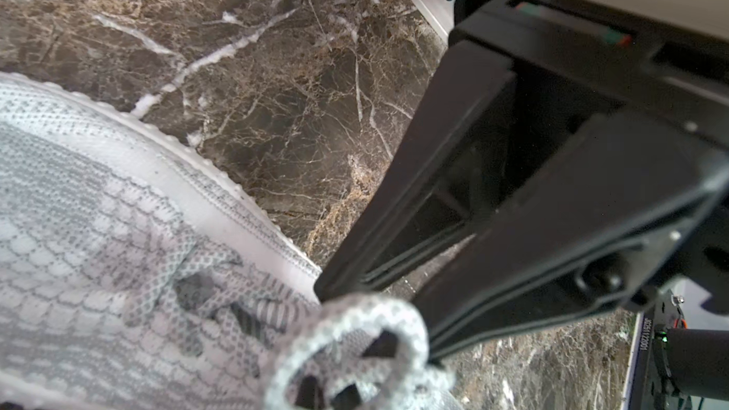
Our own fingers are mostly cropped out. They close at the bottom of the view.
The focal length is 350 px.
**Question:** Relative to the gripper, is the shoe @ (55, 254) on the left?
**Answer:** yes

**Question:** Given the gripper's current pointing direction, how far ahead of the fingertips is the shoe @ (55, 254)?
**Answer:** 28 mm

